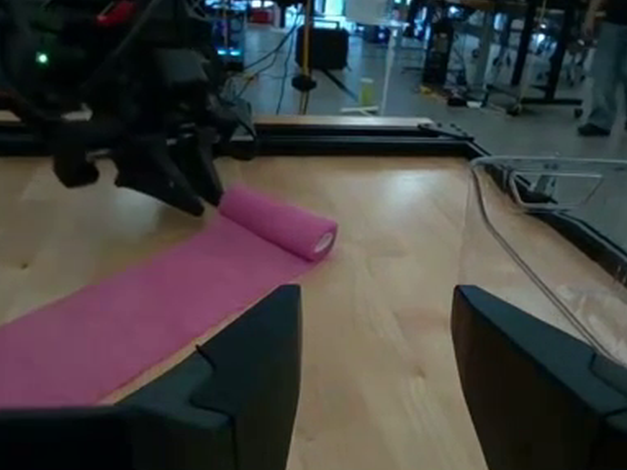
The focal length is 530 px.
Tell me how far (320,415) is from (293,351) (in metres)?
0.220

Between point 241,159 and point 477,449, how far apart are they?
0.445m

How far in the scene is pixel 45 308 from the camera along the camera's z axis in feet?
1.193

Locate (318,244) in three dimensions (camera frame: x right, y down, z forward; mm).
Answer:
(4, 8, 439)

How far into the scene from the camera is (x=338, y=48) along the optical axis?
4.401 metres

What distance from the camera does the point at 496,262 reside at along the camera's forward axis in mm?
459

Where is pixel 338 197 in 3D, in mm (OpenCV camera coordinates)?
(26, -40, 561)

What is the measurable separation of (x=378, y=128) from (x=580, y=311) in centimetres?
41.8

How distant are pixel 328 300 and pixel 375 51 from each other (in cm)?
477.9

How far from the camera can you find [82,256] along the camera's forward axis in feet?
1.397

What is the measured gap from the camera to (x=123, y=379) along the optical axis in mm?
310

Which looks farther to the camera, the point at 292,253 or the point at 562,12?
the point at 562,12

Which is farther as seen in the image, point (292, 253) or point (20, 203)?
point (20, 203)

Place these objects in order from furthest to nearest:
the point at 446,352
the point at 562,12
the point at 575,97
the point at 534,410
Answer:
the point at 575,97
the point at 562,12
the point at 446,352
the point at 534,410

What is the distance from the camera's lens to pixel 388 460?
0.272 metres

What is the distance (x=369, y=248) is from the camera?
1.534 ft

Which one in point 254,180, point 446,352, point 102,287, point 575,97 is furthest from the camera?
point 575,97

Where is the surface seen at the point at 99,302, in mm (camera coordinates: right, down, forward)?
(-148, 46, 372)

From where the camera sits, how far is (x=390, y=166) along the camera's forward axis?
650mm

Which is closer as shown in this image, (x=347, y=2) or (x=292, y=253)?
(x=292, y=253)

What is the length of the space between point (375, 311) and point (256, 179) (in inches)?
10.14

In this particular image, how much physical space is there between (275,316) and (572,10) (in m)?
4.718

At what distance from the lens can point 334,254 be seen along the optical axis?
0.454m
